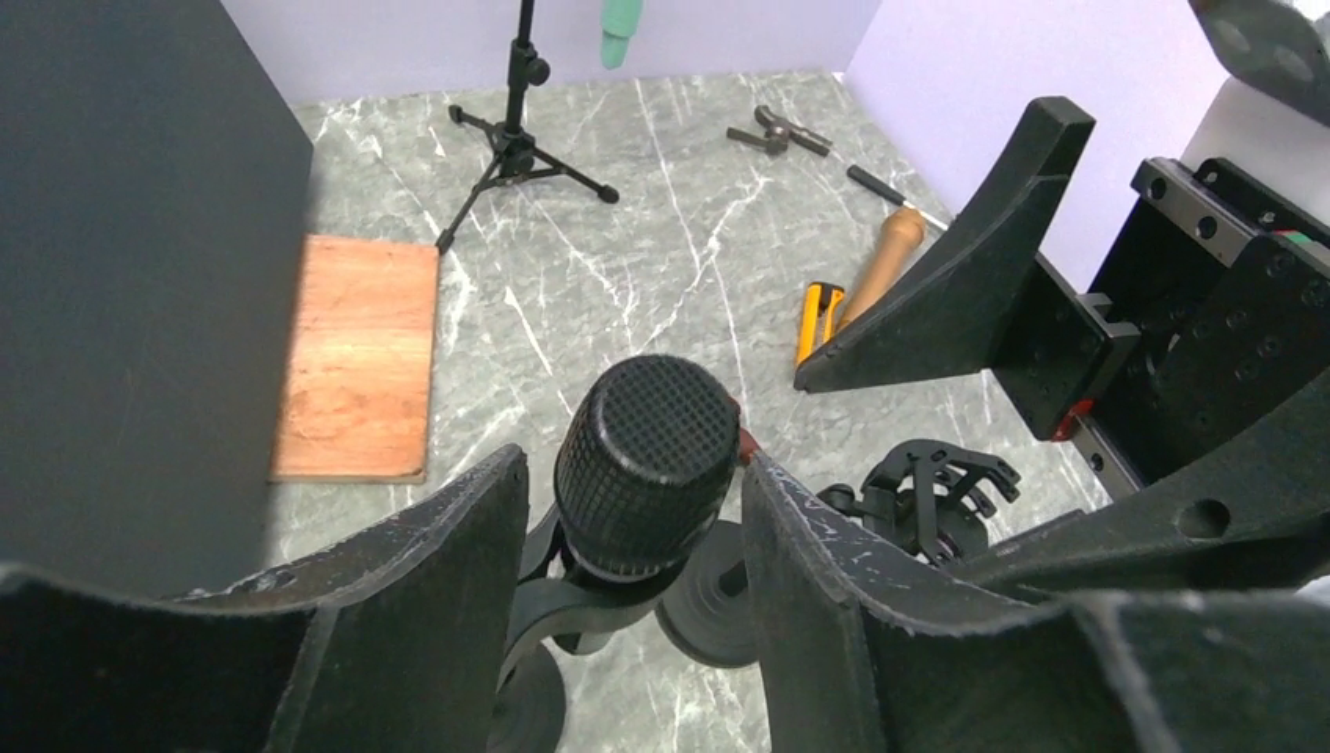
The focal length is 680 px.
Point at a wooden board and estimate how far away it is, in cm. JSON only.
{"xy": [353, 422], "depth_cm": 49.3}
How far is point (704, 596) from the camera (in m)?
0.496
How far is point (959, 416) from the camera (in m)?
0.689
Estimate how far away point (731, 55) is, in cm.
88.9
